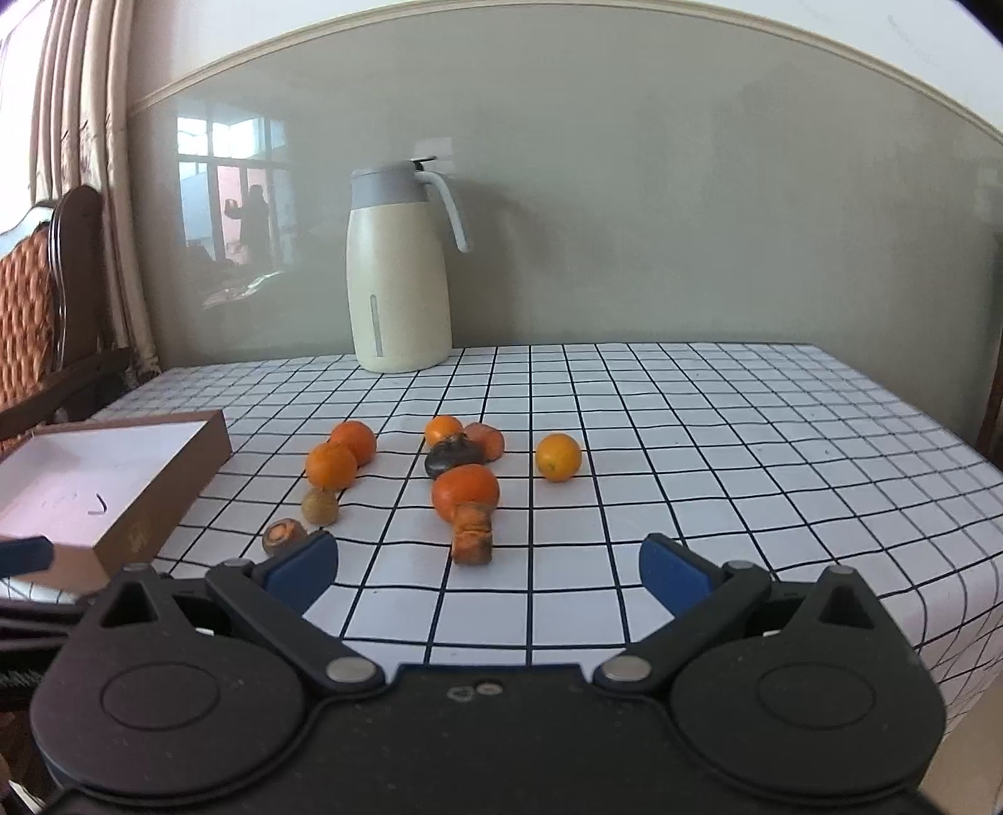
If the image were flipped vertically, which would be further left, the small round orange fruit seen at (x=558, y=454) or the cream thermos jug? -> The cream thermos jug
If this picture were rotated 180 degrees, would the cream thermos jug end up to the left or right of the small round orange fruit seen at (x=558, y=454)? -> Right
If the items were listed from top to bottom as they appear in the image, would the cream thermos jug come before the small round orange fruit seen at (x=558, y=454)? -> Yes
